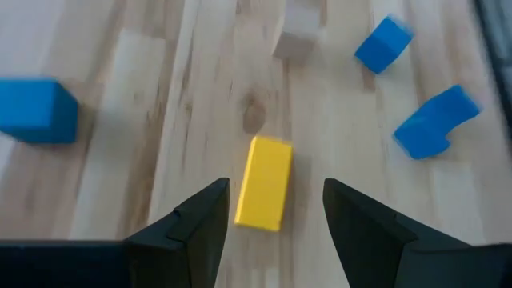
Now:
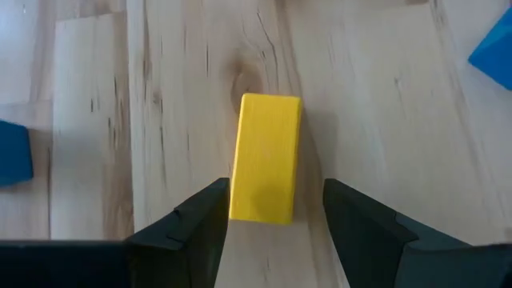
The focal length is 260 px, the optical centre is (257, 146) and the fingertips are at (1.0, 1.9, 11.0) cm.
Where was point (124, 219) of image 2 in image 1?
[144, 190]
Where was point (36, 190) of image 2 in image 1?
[73, 153]
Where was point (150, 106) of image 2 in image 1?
[182, 111]
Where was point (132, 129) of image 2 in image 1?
[164, 124]
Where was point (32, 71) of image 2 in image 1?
[93, 59]
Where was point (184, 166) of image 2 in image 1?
[199, 161]
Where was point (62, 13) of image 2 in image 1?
[129, 23]
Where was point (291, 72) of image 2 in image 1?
[286, 115]
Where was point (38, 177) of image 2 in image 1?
[78, 143]
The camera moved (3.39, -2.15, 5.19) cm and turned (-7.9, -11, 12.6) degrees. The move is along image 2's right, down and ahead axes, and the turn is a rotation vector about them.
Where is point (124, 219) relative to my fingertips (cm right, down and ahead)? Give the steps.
In image 1: (144, 190)
Lens distortion: small
With the camera's turn undone = (144, 190) rotated by (7.9, 11, -12.6) degrees = (208, 169)
Parallax in x = 208 - 124 = 84 px
Pixels from centre = 208 - 257 = -49 px
Depth = (focal length · move right - pixels from centre · move ahead) / parallax = (260 · 3.39 - (-49) · 5.19) / 84 = (881.4 - (-254.31)) / 84 = 1135.71 / 84 = 13.5 cm
Right of the camera = (x - centre x) · depth / focal length = (124 - 257) · 13.5 / 260 = -6.9 cm
Down from the camera = (y - centre y) · depth / focal length = (219 - 146) · 13.5 / 260 = 3.8 cm
From the fingertips = (right, down, depth) - fingertips = (-6.9, 3.8, 13.5) - (1.0, 1.9, 11.0) = (-7.9, 1.9, 2.5) cm
Between the fingers? no
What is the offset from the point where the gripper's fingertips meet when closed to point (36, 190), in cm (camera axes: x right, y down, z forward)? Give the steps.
In image 1: (73, 153)
Lens distortion: small
With the camera's turn undone = (73, 153) rotated by (7.9, 11, -12.6) degrees = (141, 149)
Parallax in x = 141 - 36 = 105 px
Pixels from centre = 141 - 257 = -116 px
Depth = (focal length · move right - pixels from centre · move ahead) / parallax = (260 · 3.39 - (-116) · 5.19) / 105 = (881.4 - (-602.04)) / 105 = 1483.44 / 105 = 14.1 cm
Right of the camera ≈ -12.2 cm
Down from the camera ≈ 2.4 cm
From the fingertips = (right, down, depth) - fingertips = (-12.2, 2.4, 14.1) - (1.0, 1.9, 11.0) = (-13.2, 0.5, 3.1) cm
Between the fingers? no
